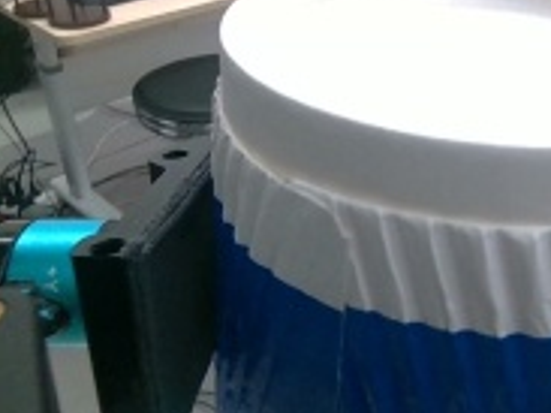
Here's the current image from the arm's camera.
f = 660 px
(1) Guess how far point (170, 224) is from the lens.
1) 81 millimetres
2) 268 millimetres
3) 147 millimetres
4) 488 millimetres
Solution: 1)
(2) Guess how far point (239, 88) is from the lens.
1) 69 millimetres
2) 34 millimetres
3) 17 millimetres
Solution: 1)
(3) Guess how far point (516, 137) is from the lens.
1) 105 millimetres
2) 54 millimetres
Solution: 2)
